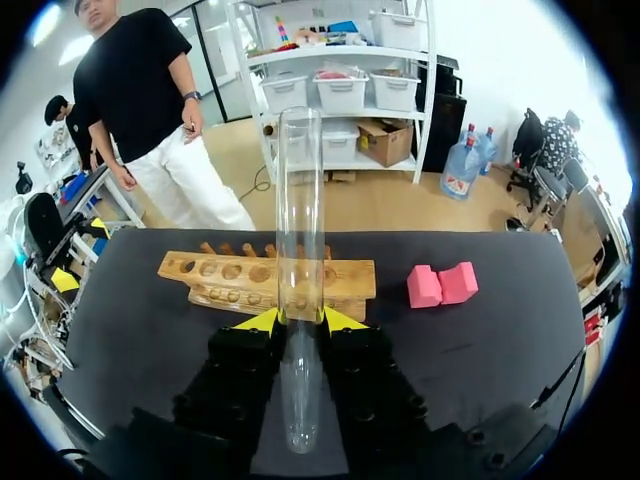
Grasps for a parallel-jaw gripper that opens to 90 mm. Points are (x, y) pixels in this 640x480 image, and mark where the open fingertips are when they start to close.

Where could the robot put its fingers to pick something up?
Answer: [[434, 268], [443, 311]]

